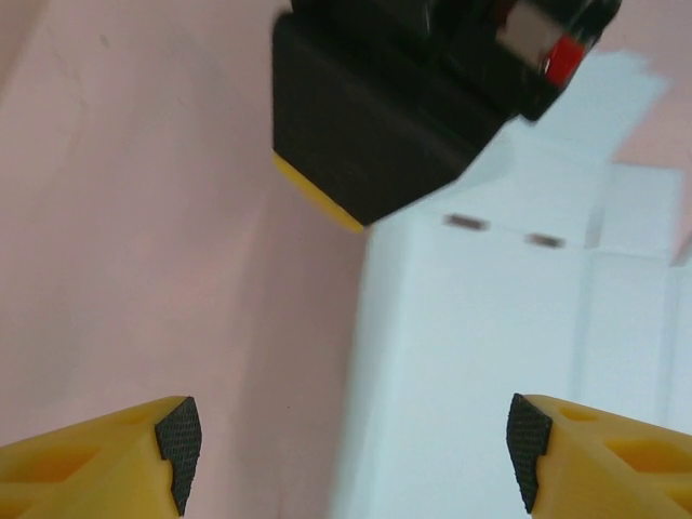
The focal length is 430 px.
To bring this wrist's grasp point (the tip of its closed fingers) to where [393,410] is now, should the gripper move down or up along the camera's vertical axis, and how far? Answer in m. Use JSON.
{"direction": "down", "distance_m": 0.044}

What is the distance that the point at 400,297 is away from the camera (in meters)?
0.23

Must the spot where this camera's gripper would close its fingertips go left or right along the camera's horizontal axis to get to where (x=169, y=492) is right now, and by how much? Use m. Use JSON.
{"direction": "left", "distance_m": 0.036}

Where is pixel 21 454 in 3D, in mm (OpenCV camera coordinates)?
(-51, 31, 66)

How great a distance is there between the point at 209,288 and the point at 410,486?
0.15m

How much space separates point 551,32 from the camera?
7.5 centimetres

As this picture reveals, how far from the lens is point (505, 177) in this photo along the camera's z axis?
0.736ft

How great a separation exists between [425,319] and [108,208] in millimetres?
202

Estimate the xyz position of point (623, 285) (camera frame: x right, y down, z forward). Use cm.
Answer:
(13.8, 1.4, 21.0)

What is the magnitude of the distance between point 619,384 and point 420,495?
0.11 meters

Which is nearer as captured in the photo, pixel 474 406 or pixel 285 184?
pixel 474 406

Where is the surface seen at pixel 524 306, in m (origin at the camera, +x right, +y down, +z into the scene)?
(0.091, 0.024, 0.217)

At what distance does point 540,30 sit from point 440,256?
156mm

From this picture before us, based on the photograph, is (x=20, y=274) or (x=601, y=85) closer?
(x=601, y=85)

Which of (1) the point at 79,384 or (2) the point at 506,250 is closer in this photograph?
(2) the point at 506,250

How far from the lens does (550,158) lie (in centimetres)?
22.1

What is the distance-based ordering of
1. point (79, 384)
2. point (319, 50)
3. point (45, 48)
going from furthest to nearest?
point (45, 48)
point (79, 384)
point (319, 50)

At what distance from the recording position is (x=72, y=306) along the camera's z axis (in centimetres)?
25.8

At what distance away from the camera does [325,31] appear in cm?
10.3

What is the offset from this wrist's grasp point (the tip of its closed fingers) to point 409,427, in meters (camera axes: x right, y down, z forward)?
(0.031, 0.053, 0.126)

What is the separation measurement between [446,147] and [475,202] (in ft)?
0.45

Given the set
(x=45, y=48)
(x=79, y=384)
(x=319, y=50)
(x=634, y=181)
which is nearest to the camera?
(x=319, y=50)

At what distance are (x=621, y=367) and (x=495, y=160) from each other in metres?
0.12

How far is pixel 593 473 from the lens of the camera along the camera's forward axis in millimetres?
63

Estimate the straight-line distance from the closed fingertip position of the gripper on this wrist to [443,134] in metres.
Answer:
0.07

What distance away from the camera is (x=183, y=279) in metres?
0.25

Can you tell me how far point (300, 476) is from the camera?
226mm
